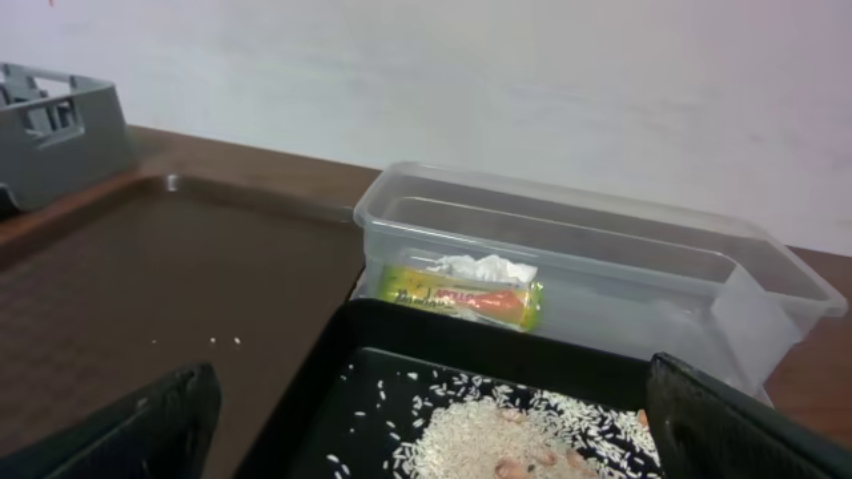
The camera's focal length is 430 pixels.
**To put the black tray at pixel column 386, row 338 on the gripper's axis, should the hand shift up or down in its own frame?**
Down

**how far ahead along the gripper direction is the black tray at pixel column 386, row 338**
About 18.9 centimeters

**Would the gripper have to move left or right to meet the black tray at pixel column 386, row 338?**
Left

